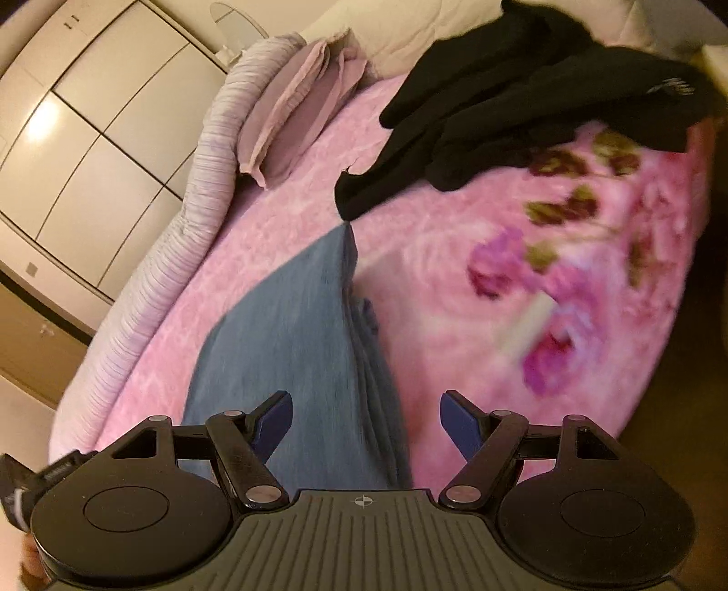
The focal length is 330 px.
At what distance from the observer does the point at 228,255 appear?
0.735 m

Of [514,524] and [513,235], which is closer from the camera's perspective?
[514,524]

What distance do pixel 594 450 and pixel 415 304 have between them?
0.210 meters

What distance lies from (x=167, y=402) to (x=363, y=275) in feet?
1.540

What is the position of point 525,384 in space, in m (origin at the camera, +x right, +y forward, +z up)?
(0.115, 0.209, -0.045)

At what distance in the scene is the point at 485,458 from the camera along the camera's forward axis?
0.070 metres

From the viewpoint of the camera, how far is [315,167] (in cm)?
66.9

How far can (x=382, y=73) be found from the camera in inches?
27.61

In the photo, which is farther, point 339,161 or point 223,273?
point 223,273

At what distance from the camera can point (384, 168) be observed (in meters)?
0.366

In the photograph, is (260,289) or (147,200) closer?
(260,289)

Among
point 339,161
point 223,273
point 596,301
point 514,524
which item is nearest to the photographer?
point 514,524

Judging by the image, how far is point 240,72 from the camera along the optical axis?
28.00 inches

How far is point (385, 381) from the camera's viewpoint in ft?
0.749

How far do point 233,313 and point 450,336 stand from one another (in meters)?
0.248

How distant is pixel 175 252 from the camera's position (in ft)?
2.672

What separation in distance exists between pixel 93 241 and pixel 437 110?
2.240 meters

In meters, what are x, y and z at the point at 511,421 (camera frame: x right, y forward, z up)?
(0.044, 0.086, -0.029)

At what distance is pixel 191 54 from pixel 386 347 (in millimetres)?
2375

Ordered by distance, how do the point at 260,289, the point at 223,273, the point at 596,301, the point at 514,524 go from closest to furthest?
the point at 514,524 < the point at 596,301 < the point at 260,289 < the point at 223,273

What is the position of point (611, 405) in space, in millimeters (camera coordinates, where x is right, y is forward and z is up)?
(190, 195, -65)

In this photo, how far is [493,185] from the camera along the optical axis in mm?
274

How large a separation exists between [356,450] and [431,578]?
15.6 cm
